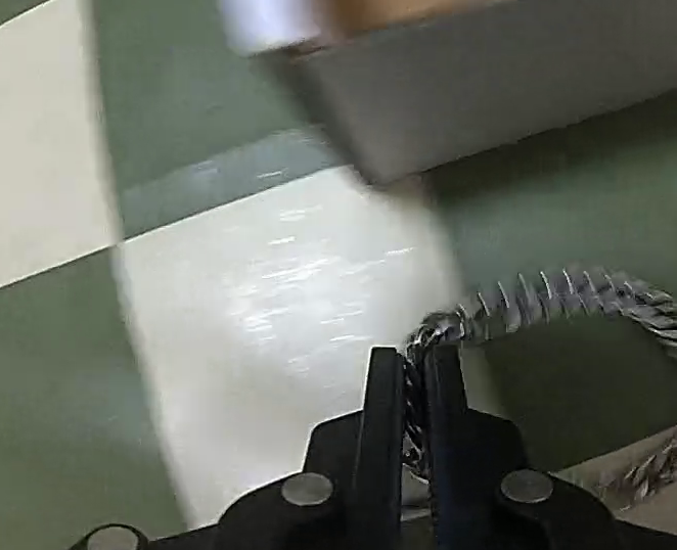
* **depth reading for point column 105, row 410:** 14cm
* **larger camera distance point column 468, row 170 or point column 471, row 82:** Point column 468, row 170
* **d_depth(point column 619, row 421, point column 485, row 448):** 3cm
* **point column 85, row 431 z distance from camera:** 14cm
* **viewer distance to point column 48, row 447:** 15cm
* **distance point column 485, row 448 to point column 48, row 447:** 11cm
